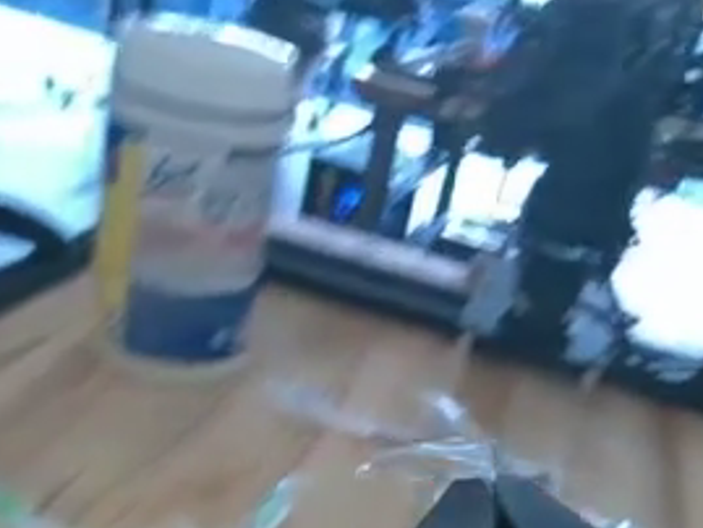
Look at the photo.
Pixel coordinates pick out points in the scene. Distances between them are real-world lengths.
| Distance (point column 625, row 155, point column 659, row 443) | 22.6 cm |
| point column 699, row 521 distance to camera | 51.8 cm |
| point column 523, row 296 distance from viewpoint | 69.6 cm |
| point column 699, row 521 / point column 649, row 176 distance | 22.4 cm |
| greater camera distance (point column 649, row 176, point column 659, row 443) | Point column 659, row 443 |
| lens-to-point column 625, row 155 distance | 52.4 cm |
